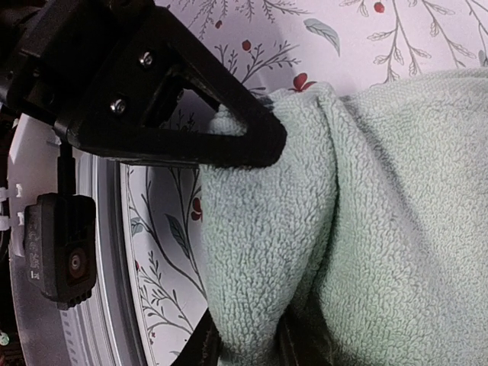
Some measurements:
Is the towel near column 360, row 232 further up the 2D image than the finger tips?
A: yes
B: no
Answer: A
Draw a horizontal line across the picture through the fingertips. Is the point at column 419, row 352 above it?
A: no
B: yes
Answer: A
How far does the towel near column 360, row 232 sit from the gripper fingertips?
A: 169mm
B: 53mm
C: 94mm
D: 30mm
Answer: B
